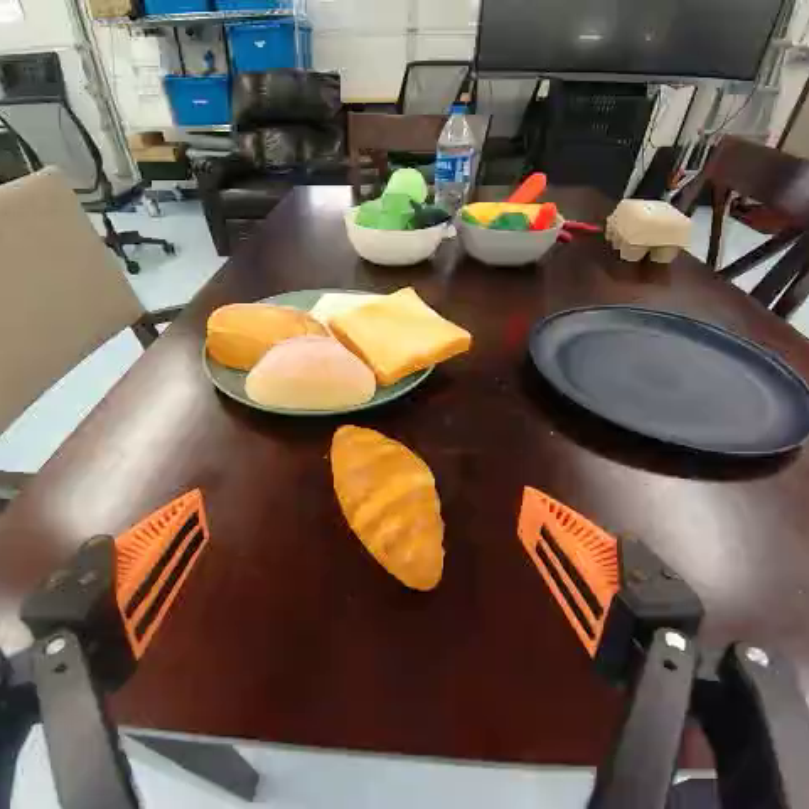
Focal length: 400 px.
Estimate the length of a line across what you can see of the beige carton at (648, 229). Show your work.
Real span ≈ 9.6 cm
Opposite edges: (647, 256), (650, 200)
Span in the image = √((650 - 647)² + (256 - 200)²) = 56 px
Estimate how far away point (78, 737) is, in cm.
8.5
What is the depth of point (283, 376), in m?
0.333
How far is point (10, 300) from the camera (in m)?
0.556
